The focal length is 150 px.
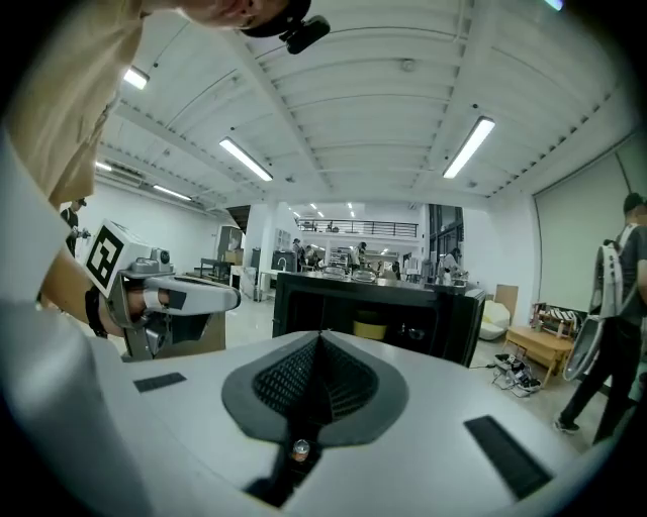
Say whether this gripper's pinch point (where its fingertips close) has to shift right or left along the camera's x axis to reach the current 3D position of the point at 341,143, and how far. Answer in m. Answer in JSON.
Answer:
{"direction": "right", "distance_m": 0.276}

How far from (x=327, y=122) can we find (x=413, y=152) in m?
1.42

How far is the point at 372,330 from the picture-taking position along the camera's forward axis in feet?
1.41

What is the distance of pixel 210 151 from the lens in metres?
2.15

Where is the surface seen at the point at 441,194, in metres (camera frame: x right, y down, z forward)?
(2.576, -1.337, 2.723)

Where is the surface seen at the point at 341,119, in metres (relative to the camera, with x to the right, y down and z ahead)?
(0.224, -1.755, 1.576)

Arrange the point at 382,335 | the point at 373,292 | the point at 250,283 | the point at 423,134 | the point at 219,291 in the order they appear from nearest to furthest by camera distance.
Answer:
the point at 219,291 → the point at 373,292 → the point at 382,335 → the point at 423,134 → the point at 250,283

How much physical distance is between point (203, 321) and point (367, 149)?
275.7 cm

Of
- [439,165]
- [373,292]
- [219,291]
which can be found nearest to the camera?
[219,291]

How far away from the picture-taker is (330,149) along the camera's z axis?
2.21 m

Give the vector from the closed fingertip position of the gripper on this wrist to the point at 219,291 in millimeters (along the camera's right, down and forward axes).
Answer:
(-103, -15, 34)

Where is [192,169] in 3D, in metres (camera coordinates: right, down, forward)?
(-3.057, -2.009, 2.601)

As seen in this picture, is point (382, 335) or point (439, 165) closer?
point (382, 335)

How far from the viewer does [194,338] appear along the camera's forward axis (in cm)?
14.8

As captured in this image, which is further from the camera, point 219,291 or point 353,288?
point 353,288

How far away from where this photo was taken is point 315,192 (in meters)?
3.58

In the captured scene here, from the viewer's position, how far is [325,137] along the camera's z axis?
6.366ft

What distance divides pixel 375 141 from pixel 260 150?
6.338 ft

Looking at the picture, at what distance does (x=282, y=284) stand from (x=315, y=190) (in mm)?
3641

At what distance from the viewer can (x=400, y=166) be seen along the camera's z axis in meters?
2.33

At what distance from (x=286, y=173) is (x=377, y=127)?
6.748 feet

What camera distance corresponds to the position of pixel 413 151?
6.254 ft

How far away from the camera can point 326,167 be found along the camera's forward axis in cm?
270.9

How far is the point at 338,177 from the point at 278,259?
2.45m

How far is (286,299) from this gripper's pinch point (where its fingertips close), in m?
0.25

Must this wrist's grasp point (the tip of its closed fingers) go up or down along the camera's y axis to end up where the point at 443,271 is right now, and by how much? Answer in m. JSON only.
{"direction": "down", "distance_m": 0.334}
